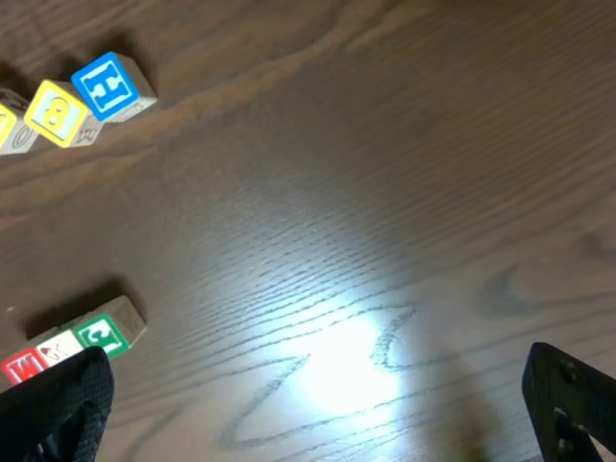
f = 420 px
From the camera, how far is the point at [483, 81]?
about 262 millimetres
How far does the camera sit from the point at [507, 80]?
about 261 millimetres
From the camera's viewpoint, is the point at [419, 91] closer in than the point at [599, 427]? Yes or no?
no
